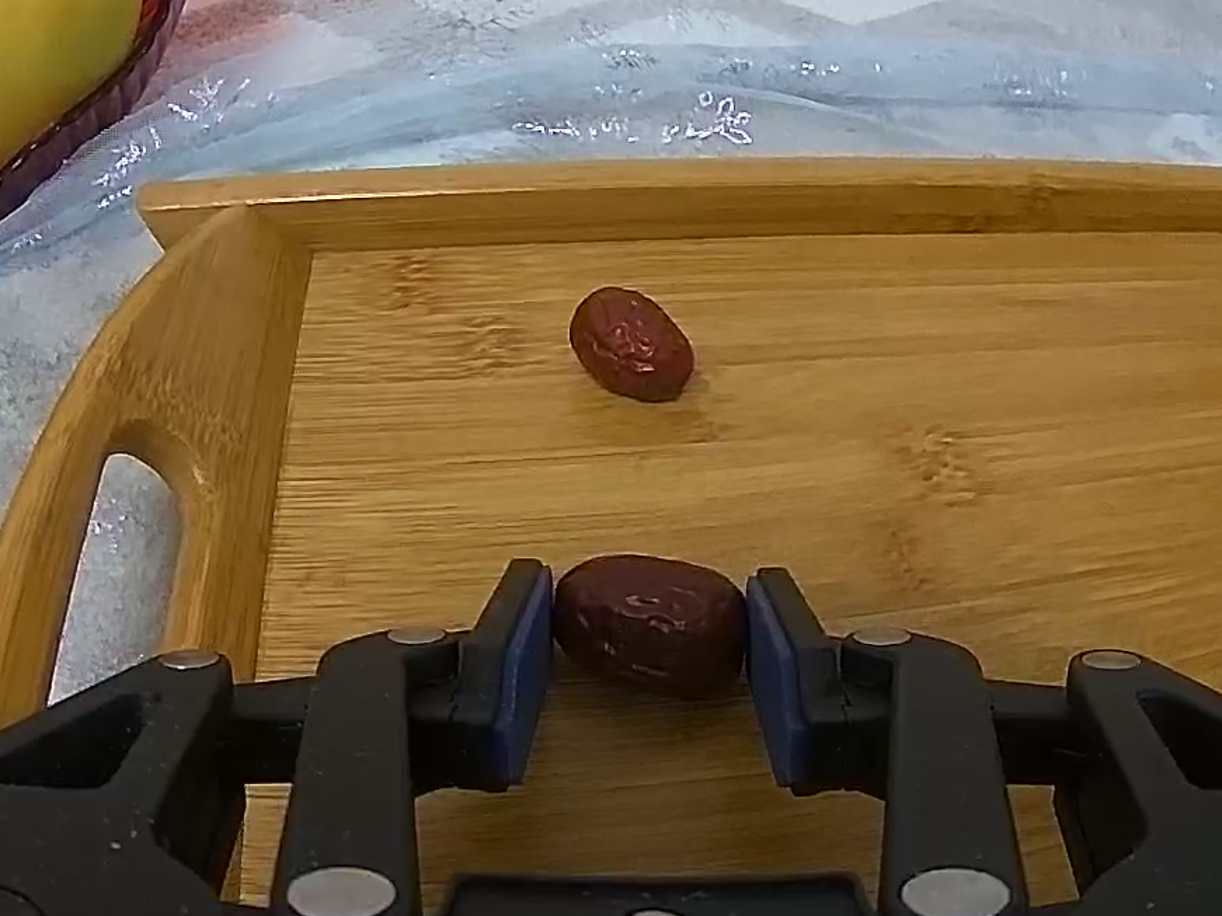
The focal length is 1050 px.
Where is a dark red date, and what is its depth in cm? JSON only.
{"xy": [647, 622], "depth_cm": 15.0}
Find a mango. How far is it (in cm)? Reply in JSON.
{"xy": [16, 2], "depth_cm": 23.3}
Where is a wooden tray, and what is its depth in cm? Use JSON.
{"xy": [1029, 413], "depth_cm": 21.9}
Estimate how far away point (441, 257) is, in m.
0.245
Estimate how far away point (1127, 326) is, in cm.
24.2
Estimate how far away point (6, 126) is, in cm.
25.0
